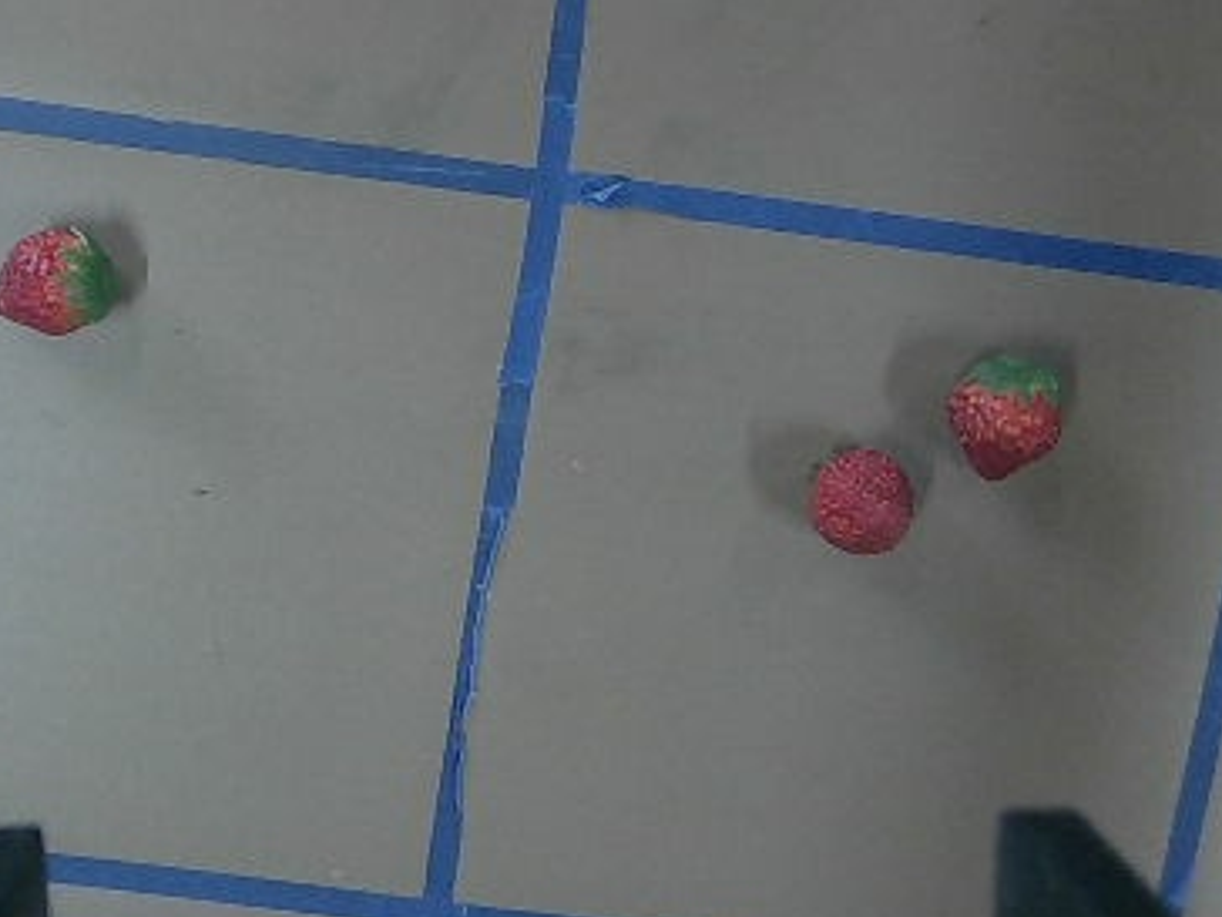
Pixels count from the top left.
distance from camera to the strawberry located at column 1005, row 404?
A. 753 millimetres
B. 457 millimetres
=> B
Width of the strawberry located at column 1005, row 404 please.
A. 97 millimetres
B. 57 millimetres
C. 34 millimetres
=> C
